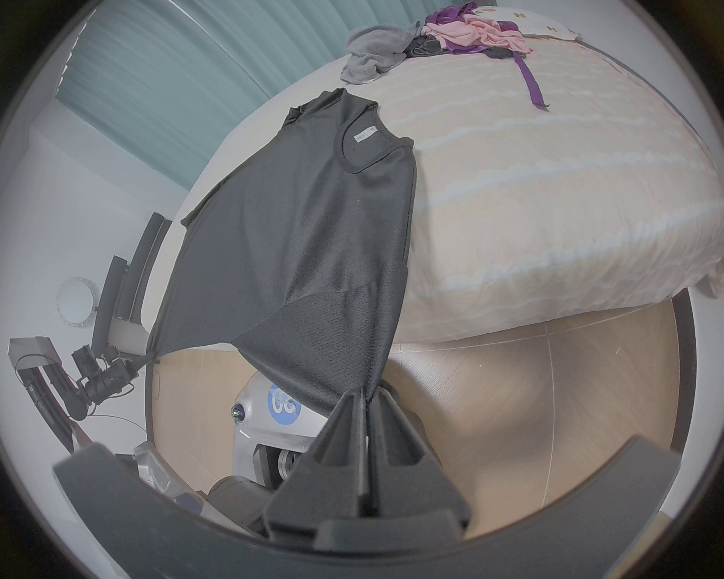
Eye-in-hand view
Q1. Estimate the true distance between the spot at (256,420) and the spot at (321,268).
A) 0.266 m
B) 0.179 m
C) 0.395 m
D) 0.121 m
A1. C

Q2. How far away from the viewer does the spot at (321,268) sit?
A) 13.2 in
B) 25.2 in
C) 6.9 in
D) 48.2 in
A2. C

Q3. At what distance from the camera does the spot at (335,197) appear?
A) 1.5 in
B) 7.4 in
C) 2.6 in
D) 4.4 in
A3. B

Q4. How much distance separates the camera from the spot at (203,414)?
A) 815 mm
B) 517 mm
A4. A

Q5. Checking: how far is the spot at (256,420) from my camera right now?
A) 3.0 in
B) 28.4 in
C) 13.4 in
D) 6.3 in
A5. C

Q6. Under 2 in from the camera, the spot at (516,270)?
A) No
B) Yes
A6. A

